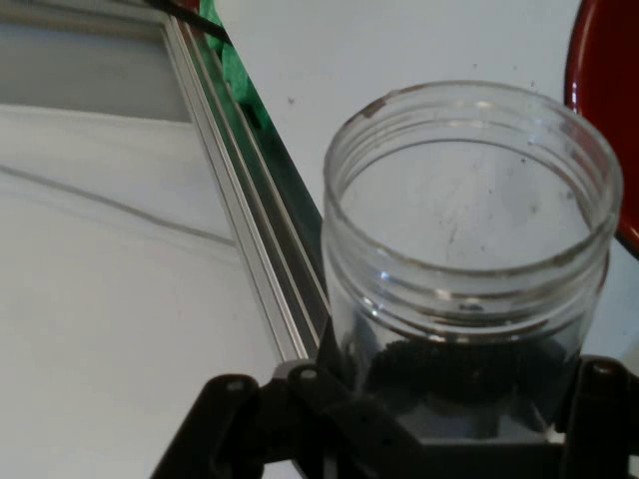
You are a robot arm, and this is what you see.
Input: Nearer to camera: point (184, 27), or point (224, 232)?
Options: point (224, 232) | point (184, 27)
Output: point (224, 232)
Input: Distance of the metal rail located at (254, 229) from the lens?
Options: 0.714 metres | 0.169 metres | 1.470 metres | 0.347 metres
Output: 0.714 metres
Input: When you look at this photo, can you tell me which of the two, point (281, 134) or point (9, 47), is positioned farther away from the camera that took it?
Options: point (281, 134) | point (9, 47)
Output: point (9, 47)
Input: Tell me how far into the scene point (93, 270) sits, measured from the camera.
Options: 1.286 metres | 4.426 metres | 2.386 metres | 0.694 metres
Output: 0.694 metres
Input: Taking 0.3 metres as the threshold, is point (40, 162) beyond it from the camera?
Options: Yes | No
Output: Yes
